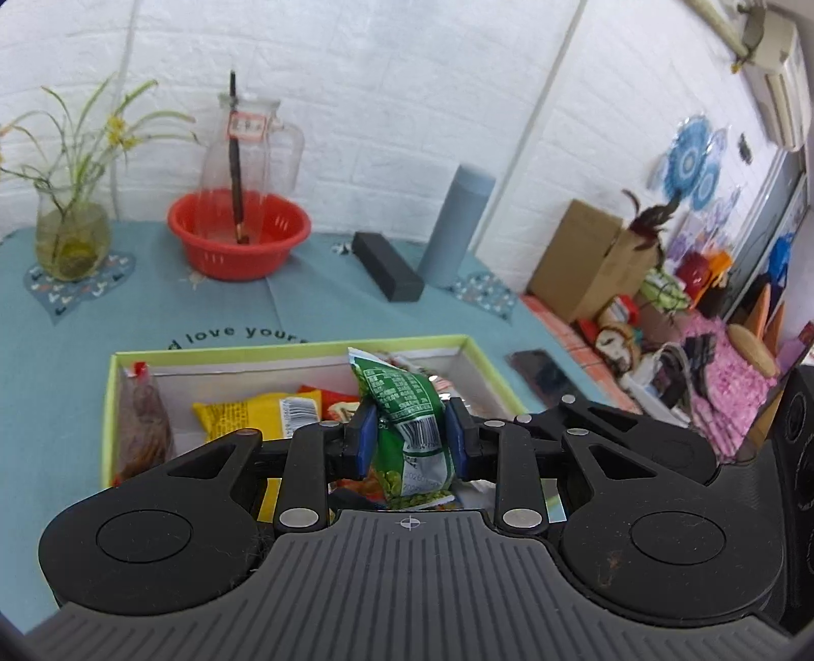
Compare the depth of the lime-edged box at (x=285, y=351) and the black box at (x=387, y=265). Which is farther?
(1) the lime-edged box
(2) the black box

2

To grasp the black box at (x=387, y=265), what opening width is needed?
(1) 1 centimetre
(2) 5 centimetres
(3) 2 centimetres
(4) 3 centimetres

2

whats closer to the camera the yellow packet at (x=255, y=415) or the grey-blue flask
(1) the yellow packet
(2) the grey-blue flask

1

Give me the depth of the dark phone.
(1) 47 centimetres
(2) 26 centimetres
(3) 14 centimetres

1

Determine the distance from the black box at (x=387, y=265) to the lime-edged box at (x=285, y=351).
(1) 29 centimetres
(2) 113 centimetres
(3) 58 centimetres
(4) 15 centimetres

1

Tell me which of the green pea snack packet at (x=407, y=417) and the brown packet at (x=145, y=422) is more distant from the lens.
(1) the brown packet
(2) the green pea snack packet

1

